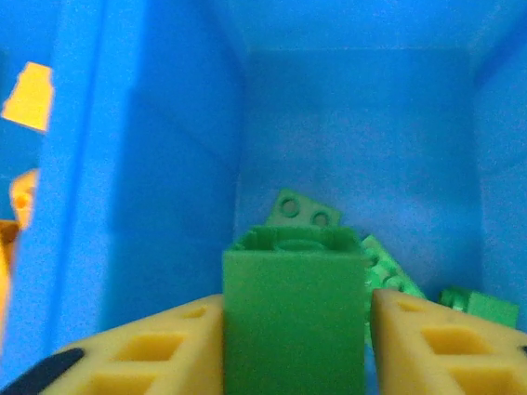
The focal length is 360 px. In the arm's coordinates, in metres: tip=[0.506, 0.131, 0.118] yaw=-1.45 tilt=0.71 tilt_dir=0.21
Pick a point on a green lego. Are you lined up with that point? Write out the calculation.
Green lego: pixel (294, 293)
Going straight down, the gripper lands at: (302, 309)
Offset right in the image: about 0.000 m
Offset up in the image: about 0.005 m
Image right, in the arm's axes = (cos(yaw), sin(yaw)) = (cos(-1.45), sin(-1.45)) = (0.121, -0.993)
Image up, in the arm's axes = (-sin(yaw), cos(yaw)) = (0.993, 0.121)
Move = offset right * image right + offset up * image up = 0.000 * (0.121, -0.993) + 0.005 * (0.993, 0.121) = (0.005, 0.001) m
Target = tip + move = (0.506, 0.131) + (0.005, 0.001) = (0.511, 0.132) m
Distance to move = sqrt(0.005^2 + 0.001^2) = 0.005 m
Lined up (within 0.02 m)? 0.005 < 0.02, so yes
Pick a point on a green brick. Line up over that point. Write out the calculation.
Green brick: pixel (294, 209)
Going straight down, the gripper lands at: (302, 309)
Offset right in the image: about -0.009 m
Offset up in the image: about 0.038 m
Image right, in the arm's axes = (cos(yaw), sin(yaw)) = (cos(-1.45), sin(-1.45)) = (0.121, -0.993)
Image up, in the arm's axes = (-sin(yaw), cos(yaw)) = (0.993, 0.121)
Move = offset right * image right + offset up * image up = -0.009 * (0.121, -0.993) + 0.038 * (0.993, 0.121) = (0.037, 0.014) m
Target = tip + move = (0.506, 0.131) + (0.037, 0.014) = (0.543, 0.145) m
Distance to move = sqrt(0.037^2 + 0.014^2) = 0.040 m
Lined up before moving (within 0.02 m)? 0.040 >= 0.02, so no
